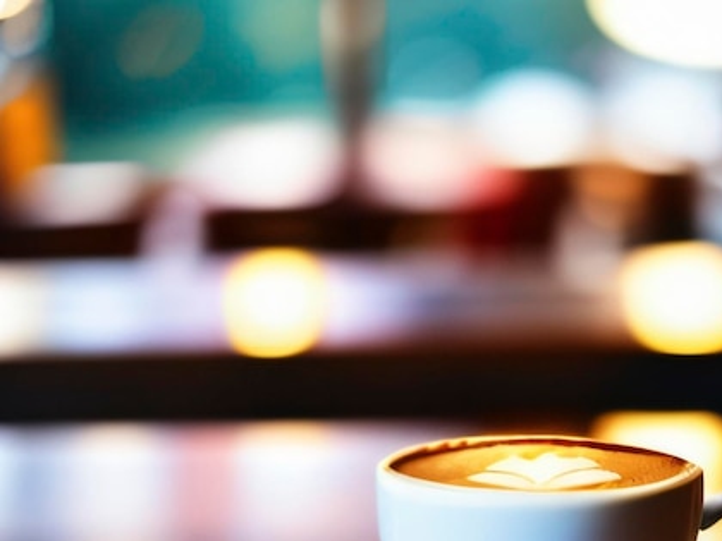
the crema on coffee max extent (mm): 89
